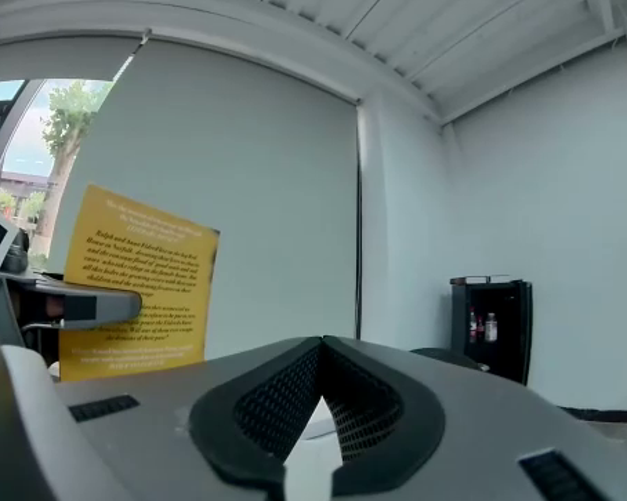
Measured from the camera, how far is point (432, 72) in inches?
54.80

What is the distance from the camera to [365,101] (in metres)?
1.533

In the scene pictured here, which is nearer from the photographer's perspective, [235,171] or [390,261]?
[235,171]

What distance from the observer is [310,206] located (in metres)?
1.268

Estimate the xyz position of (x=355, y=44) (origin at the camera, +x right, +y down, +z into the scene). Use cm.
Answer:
(33.8, -172.1, 126.2)

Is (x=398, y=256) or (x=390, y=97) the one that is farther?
(x=390, y=97)

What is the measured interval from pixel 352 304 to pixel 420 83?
7.147 feet

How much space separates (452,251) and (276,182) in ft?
5.052

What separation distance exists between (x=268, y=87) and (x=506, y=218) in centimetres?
213.4

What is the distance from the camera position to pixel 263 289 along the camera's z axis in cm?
108.2

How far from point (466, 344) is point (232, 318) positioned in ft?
4.490

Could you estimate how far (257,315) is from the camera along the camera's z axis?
1.052 meters

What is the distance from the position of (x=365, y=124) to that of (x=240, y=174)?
1.118 meters

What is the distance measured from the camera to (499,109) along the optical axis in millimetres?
1308

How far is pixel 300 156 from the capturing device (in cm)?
127.2

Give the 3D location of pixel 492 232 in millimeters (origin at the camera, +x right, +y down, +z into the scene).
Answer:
(1532, -132, 1441)

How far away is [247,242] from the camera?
1072 mm

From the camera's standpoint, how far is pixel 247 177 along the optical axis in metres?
1.101

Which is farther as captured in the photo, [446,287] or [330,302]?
[446,287]

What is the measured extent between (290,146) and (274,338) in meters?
1.154

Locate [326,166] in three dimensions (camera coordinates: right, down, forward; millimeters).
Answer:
(88, -580, 1362)
